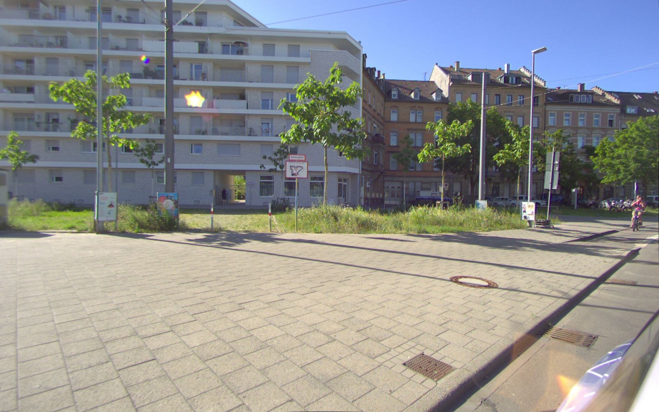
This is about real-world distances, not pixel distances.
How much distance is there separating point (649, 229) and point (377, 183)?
33248mm

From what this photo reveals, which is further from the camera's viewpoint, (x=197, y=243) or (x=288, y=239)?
(x=288, y=239)

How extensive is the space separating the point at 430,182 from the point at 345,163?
2173 centimetres

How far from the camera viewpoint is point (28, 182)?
36102mm

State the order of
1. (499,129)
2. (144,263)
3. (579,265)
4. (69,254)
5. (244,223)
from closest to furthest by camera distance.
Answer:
1. (144,263)
2. (69,254)
3. (579,265)
4. (244,223)
5. (499,129)

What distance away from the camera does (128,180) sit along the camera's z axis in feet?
121

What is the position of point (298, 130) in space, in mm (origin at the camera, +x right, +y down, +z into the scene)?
(-1045, -2659, 13239)

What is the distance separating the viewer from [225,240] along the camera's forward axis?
936cm

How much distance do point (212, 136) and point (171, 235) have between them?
27.9m

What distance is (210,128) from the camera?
36343 millimetres

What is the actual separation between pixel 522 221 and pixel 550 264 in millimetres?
10989

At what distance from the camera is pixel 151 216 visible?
11481mm

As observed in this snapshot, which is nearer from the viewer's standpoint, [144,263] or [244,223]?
[144,263]

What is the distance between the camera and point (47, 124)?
35079mm

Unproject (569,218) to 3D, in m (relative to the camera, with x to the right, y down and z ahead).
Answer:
(16.97, 1.07, 23.64)

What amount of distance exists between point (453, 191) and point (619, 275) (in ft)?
161

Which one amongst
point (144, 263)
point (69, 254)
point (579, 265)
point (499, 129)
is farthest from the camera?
point (499, 129)

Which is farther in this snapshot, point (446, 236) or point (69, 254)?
point (446, 236)

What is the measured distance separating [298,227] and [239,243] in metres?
4.02

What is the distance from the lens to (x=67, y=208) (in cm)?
2176

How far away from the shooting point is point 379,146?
45887 millimetres

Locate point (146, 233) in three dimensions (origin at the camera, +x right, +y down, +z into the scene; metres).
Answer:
(-5.37, 0.92, 10.25)

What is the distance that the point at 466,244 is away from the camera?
32.4 feet
